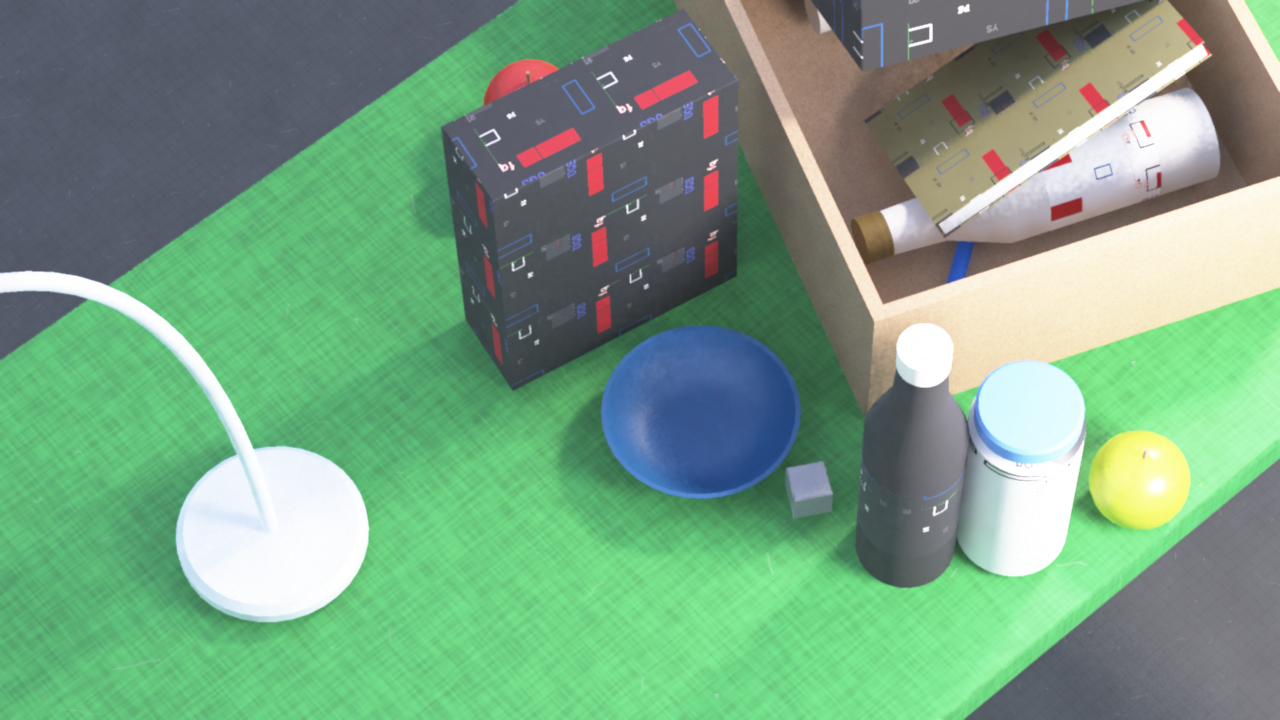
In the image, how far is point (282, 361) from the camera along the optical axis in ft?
6.82

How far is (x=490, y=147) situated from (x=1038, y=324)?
0.36m

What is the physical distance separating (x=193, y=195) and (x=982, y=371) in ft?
3.43

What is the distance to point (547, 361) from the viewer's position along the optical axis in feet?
6.75

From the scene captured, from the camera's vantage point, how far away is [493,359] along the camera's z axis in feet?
6.79

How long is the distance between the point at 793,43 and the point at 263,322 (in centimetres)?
39.7

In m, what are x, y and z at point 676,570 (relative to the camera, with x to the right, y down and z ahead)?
(0.022, 0.126, 1.997)

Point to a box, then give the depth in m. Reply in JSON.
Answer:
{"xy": [595, 197], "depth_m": 1.934}

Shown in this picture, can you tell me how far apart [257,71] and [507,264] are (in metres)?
1.06

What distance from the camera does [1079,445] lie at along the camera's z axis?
1.88m

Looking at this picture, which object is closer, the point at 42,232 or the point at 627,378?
the point at 627,378

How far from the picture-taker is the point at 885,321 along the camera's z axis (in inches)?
76.65

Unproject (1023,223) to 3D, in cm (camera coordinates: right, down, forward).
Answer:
(23.8, -8.5, 206.4)

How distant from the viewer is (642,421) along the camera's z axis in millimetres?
2043

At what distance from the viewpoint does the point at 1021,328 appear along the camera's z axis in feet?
6.61

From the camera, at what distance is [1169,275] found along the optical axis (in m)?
2.02

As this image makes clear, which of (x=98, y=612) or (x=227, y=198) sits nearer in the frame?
(x=98, y=612)

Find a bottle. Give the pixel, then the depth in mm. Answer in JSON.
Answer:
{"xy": [1073, 184], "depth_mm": 2062}

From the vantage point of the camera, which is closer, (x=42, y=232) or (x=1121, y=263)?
(x=1121, y=263)
